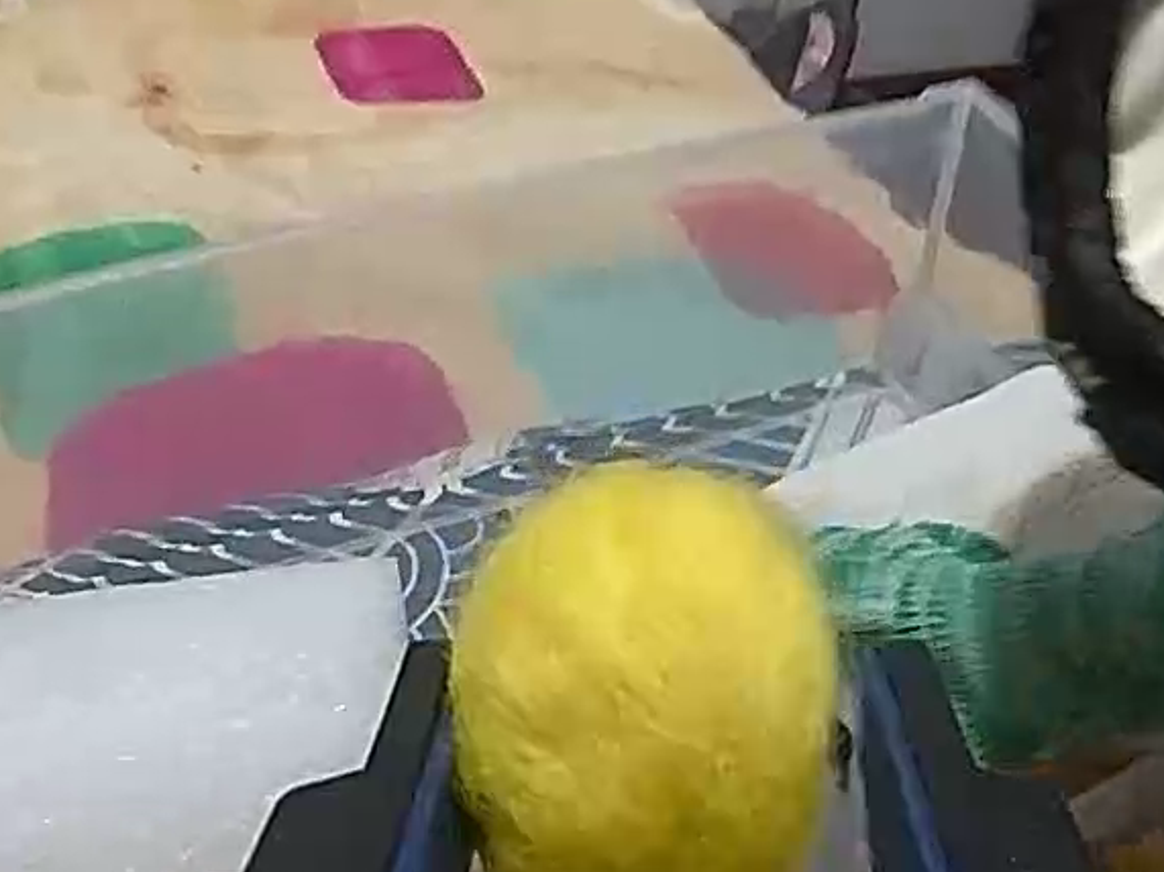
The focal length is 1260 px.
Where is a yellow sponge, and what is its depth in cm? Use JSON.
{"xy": [645, 671], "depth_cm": 9.7}
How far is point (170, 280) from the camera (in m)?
0.214
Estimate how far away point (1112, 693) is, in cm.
14.6
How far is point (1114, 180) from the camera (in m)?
0.129
